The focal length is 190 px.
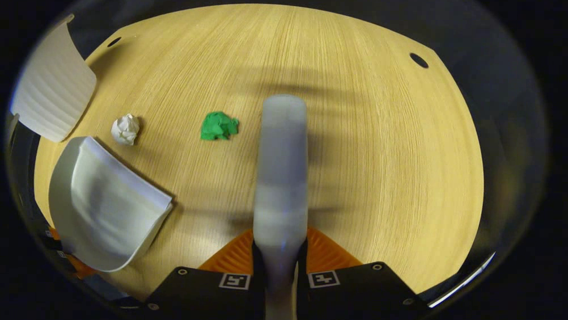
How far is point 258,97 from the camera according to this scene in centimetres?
20.1

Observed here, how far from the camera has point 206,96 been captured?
197 mm

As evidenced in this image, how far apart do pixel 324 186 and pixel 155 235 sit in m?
0.193

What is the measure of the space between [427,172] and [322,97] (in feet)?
0.605

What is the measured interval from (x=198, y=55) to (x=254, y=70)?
0.353ft

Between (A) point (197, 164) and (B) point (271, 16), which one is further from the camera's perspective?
(B) point (271, 16)

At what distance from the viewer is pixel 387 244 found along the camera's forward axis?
0.162m

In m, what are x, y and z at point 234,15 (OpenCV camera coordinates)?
(-0.103, -0.362, 0.266)

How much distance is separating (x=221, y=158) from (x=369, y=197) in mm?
163

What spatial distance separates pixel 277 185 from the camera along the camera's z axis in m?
0.115

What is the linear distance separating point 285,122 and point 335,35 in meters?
0.287

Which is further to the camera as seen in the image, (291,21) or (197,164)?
(291,21)

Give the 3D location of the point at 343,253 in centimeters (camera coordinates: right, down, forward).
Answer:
(3.8, 6.7, 9.6)

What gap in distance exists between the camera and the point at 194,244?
15.1 centimetres

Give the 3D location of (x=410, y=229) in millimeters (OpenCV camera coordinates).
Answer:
(156, 100, 169)

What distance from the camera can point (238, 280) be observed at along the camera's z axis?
0.068 metres

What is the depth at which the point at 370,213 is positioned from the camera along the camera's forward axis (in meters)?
0.172

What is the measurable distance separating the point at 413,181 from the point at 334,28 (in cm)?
34.4

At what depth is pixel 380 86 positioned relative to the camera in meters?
0.224

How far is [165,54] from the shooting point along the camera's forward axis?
21.8cm

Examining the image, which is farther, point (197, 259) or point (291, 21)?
point (291, 21)
